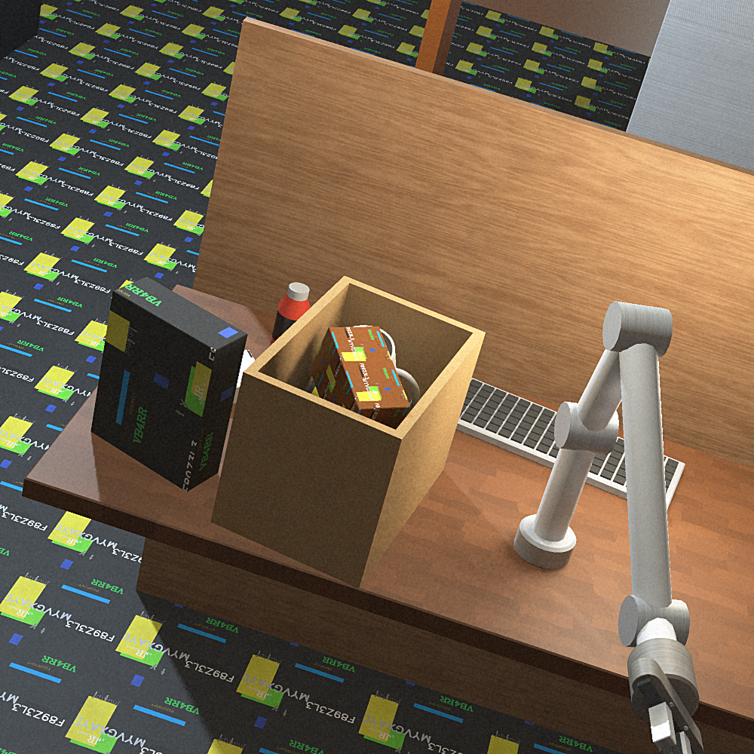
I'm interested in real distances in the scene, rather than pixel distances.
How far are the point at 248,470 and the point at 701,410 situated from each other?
885 mm

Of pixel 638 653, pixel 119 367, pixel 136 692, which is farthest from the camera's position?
pixel 136 692

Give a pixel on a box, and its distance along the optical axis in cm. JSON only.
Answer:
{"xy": [360, 375], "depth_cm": 176.5}

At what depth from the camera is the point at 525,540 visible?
1930 mm

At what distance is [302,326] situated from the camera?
186.7 cm

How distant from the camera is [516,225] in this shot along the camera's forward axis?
7.611 feet

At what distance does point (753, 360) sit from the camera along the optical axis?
233.9cm

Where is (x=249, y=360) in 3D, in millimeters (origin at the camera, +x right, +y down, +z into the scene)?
(-178, -24, 2141)

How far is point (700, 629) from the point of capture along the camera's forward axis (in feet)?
6.26

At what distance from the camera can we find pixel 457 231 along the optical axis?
234.6 centimetres

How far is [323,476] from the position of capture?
1772mm

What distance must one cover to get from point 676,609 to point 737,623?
0.875 feet

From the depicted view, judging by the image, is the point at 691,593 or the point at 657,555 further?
the point at 691,593

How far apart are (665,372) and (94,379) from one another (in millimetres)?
1457

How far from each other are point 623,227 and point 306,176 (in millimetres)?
488

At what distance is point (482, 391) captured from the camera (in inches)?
87.94

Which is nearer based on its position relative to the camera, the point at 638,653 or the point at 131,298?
the point at 638,653

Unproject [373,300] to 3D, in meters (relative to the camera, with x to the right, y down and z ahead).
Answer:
(-0.004, -0.099, 1.986)
